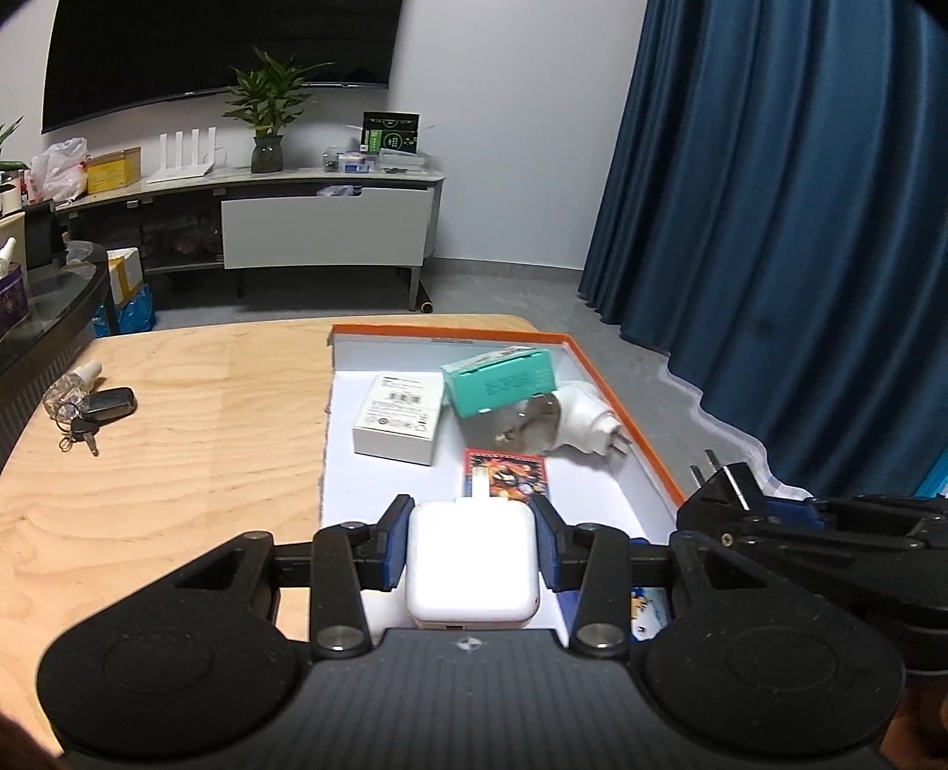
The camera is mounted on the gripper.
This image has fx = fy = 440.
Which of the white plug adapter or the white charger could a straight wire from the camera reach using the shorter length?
the white charger

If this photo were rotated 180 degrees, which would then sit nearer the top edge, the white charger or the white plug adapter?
the white charger

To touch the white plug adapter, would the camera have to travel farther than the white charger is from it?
yes

